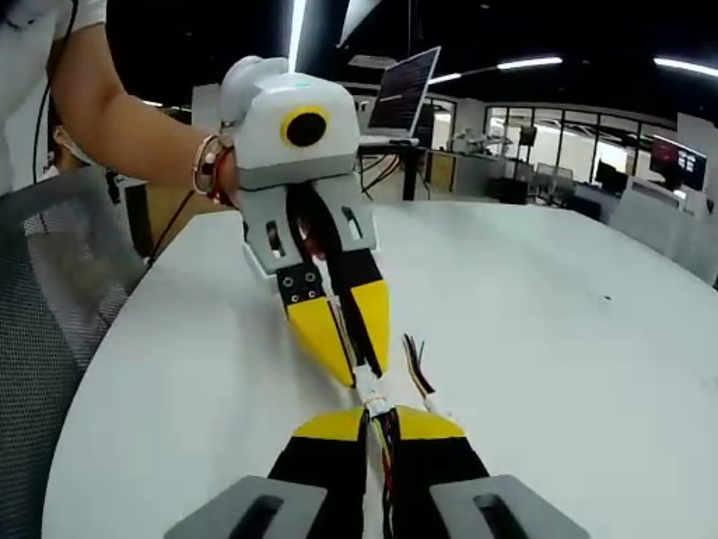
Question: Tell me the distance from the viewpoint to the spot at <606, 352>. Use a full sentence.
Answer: The spot at <606, 352> appears at a camera distance of 8.0in.

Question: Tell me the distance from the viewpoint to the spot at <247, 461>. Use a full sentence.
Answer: The spot at <247, 461> appears at a camera distance of 5.1in.

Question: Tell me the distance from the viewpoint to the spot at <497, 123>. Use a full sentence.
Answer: The spot at <497, 123> appears at a camera distance of 222.4in.

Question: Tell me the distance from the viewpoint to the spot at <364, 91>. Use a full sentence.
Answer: The spot at <364, 91> appears at a camera distance of 218.6in.

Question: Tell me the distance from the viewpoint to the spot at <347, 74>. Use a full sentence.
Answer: The spot at <347, 74> appears at a camera distance of 207.6in.

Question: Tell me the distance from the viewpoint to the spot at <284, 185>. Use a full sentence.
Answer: The spot at <284, 185> appears at a camera distance of 7.2in.

